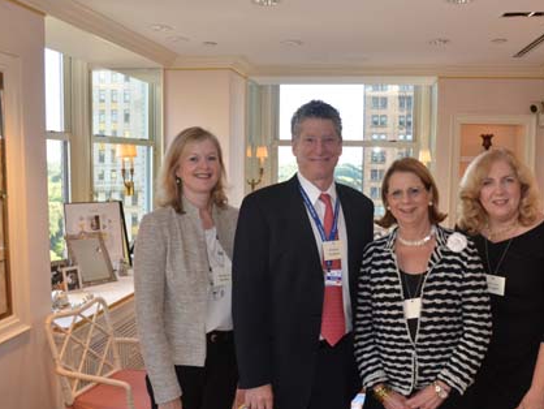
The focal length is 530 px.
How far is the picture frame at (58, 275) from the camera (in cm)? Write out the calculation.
Edges: (59, 259), (60, 289)
Physical size ≈ 20.4 cm
Size in the image = √((60 - 59)² + (289 - 259)²) = 30 px
Distance = focal length × physical size / size in the image = 530 × 20.4 / 30 = 360.4 cm
